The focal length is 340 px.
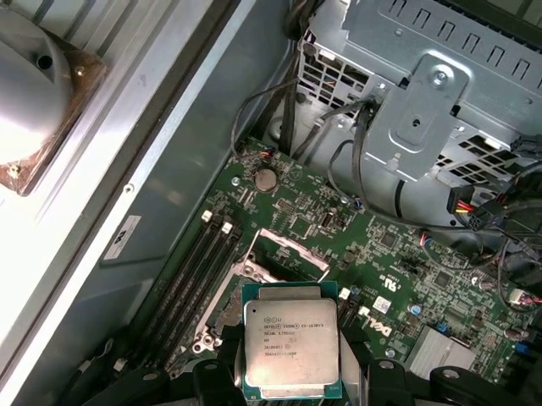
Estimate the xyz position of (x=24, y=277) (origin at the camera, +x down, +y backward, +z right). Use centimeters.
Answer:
(6.9, -32.2, -24.0)

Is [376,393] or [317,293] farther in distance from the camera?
[317,293]

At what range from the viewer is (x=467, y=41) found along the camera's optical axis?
230mm

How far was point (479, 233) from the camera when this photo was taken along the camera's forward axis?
303 millimetres

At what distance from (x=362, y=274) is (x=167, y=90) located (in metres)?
0.224

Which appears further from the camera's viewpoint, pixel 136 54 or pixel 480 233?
pixel 136 54

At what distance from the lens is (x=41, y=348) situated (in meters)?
0.156

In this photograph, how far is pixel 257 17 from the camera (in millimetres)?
203

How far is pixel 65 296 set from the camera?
0.156m

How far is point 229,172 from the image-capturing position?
31.1 cm

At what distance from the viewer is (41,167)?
12.92 inches

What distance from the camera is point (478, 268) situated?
0.287 m

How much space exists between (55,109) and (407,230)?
1.150 feet

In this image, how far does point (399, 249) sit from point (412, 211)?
41 millimetres

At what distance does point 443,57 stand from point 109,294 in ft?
0.938

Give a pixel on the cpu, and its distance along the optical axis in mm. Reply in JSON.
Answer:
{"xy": [290, 347], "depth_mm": 147}

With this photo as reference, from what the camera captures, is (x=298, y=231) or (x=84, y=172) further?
(x=84, y=172)

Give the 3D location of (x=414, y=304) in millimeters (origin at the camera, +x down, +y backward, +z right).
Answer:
(85, -293, 126)
